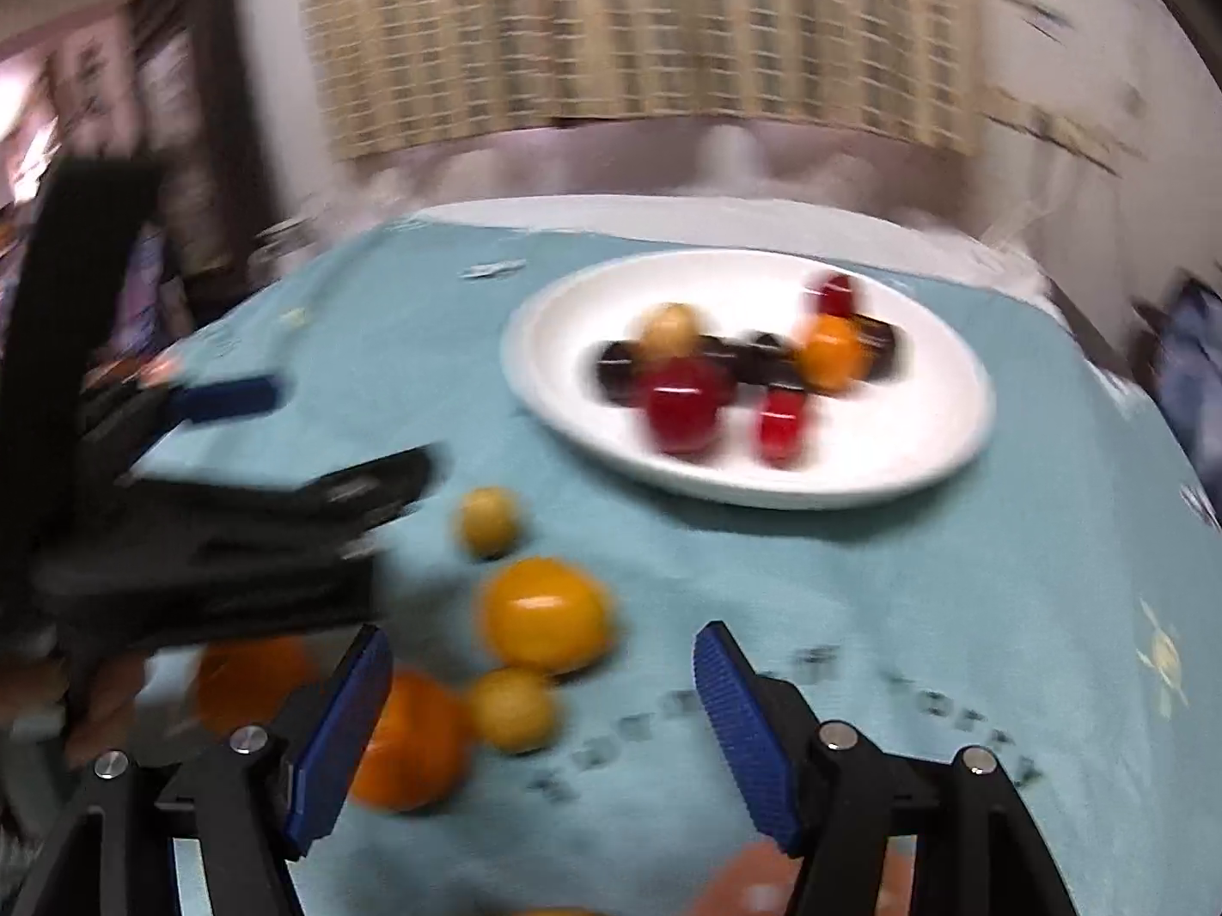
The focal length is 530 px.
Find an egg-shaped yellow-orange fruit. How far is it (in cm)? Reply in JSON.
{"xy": [544, 615], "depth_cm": 15.1}
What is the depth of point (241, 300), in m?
1.41
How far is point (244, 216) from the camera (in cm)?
124.3
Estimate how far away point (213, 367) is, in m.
0.40
